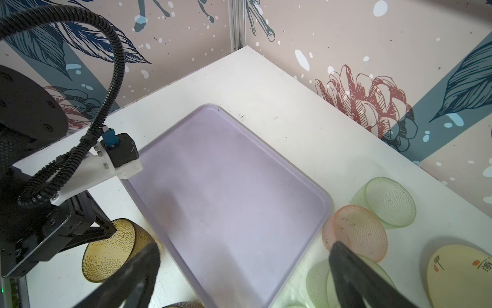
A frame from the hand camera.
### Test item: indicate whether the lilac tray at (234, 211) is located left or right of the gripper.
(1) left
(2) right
1

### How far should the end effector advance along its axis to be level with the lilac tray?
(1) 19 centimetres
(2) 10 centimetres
1

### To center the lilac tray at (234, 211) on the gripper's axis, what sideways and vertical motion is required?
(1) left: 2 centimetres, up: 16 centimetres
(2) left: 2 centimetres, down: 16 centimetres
2

